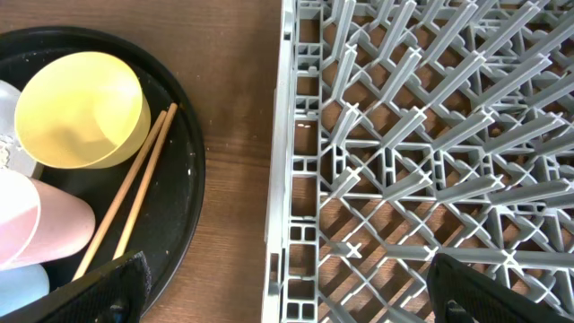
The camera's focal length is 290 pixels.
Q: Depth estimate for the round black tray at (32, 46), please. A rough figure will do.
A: 13 inches
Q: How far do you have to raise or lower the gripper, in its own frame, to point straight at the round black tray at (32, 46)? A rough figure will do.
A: 2 inches up
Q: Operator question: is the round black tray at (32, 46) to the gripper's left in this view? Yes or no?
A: yes
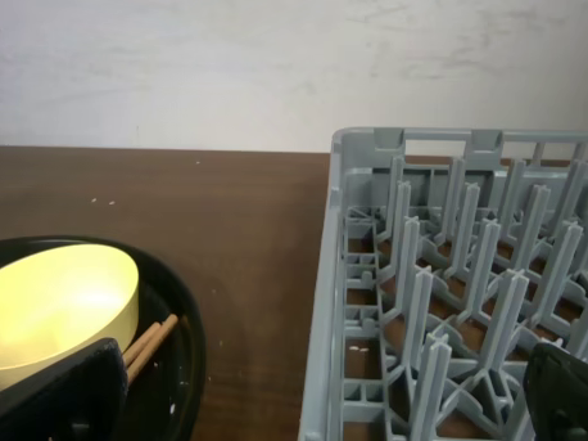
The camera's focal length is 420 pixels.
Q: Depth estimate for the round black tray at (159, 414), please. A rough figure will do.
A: 10 inches
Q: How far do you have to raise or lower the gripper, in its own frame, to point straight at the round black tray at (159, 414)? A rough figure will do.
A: 6 inches down
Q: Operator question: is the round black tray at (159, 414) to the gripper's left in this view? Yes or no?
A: yes
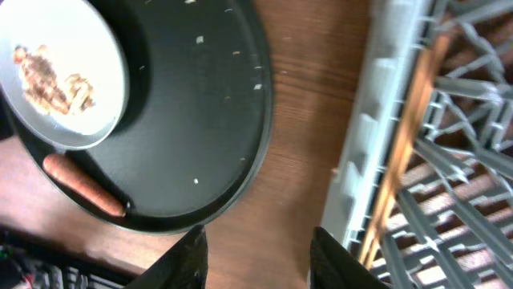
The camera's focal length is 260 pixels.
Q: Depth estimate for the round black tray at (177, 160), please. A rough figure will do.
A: 13 inches
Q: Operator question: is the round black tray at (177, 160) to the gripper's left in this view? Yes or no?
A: yes
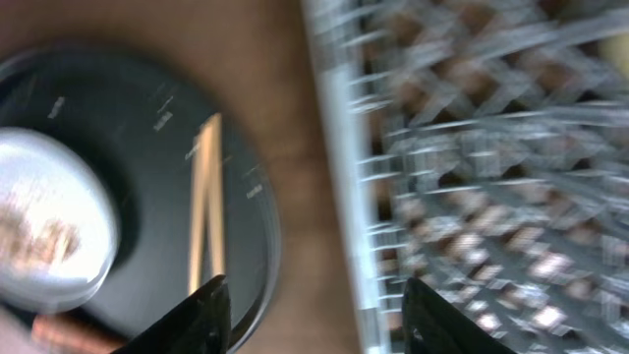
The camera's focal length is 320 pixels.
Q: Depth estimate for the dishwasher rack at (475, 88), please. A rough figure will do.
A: 10 inches
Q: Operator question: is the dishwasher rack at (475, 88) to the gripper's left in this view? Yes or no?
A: no
